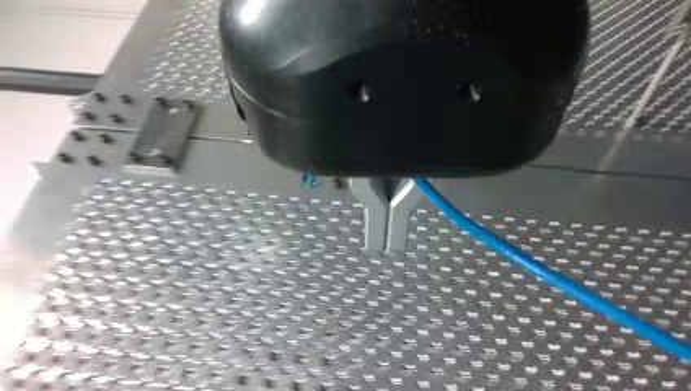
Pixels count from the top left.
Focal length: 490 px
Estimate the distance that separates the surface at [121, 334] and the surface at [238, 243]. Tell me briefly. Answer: roughly 0.115 m
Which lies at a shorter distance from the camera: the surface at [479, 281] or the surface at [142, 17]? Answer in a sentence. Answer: It looks like the surface at [479, 281] is nearer.
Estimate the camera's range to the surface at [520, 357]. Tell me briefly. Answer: 0.378 m.
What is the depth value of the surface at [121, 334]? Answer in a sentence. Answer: It's about 0.384 m away.
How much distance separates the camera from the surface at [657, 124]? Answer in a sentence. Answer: That's 0.534 m.
